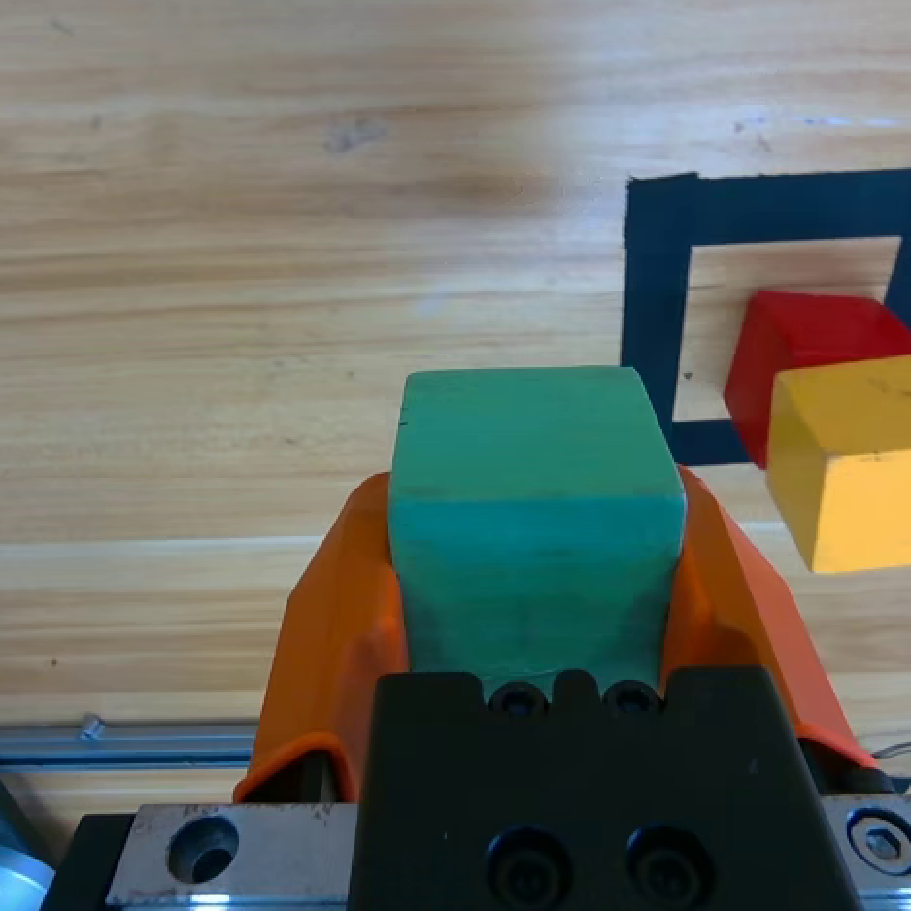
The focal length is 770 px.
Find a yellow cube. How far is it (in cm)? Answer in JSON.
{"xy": [880, 451], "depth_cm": 17.5}
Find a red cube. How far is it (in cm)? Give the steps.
Location: (791, 331)
Edge pixels: (727, 403), (873, 300)
Apparent span = sqrt((873 - 727)**2 + (403 - 300)**2) = 179 px
Real span ~ 5.3 cm
Distance = focal length * real span / apparent span = 770 * 5.3 / 179 = 22.8 cm
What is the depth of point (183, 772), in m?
0.39
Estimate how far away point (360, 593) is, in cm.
10.3
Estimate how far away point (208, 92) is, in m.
0.20
